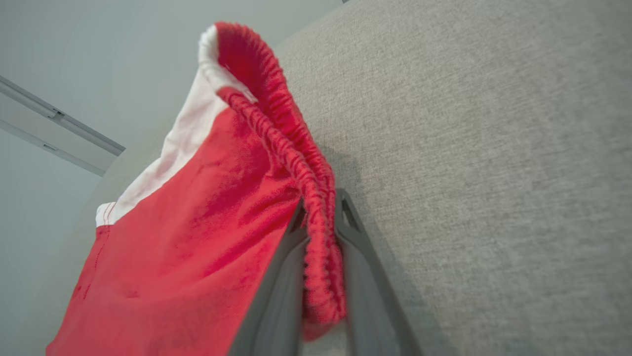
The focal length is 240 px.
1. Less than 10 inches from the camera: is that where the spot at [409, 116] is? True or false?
True
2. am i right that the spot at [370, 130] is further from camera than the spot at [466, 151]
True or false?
True
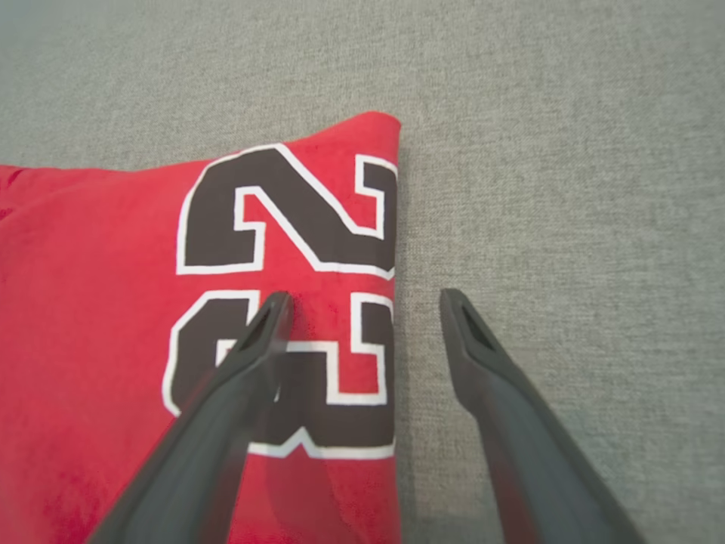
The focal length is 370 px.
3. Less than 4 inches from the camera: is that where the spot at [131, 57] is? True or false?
False
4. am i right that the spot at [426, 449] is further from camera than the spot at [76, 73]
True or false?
False
